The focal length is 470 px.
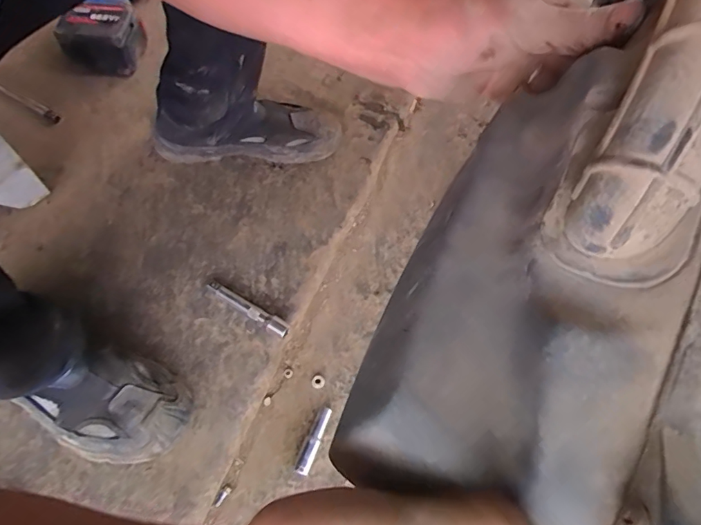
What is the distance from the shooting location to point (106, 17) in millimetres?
770

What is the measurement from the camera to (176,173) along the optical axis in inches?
27.73

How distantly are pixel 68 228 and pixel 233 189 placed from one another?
9.26 inches

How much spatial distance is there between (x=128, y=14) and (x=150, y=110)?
0.168 m

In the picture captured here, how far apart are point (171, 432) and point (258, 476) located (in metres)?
0.117

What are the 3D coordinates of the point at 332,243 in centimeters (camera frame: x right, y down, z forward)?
(-2.6, -2.7, 66.8)

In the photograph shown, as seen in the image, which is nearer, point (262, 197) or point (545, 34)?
point (545, 34)

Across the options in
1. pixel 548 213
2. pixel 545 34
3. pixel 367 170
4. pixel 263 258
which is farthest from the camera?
pixel 367 170

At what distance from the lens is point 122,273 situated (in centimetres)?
63.6

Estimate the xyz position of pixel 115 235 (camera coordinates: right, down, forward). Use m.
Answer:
(-0.331, -0.037, 0.661)

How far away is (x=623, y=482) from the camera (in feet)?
0.429

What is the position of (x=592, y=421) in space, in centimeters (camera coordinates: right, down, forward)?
(6.9, 4.5, 13.3)

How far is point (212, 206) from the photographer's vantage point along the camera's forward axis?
68.8 centimetres

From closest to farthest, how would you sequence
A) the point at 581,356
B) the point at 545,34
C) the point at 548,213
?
the point at 581,356
the point at 548,213
the point at 545,34

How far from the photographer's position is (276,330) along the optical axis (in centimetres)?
59.1

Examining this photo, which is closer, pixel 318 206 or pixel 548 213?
pixel 548 213

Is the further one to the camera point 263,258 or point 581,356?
point 263,258

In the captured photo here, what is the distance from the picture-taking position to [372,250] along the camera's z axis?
2.270 ft

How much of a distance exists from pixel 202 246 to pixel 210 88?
0.692 feet

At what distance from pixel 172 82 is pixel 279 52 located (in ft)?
1.080

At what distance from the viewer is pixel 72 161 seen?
71.7cm

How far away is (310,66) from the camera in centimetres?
84.8

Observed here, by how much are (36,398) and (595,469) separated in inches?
21.96
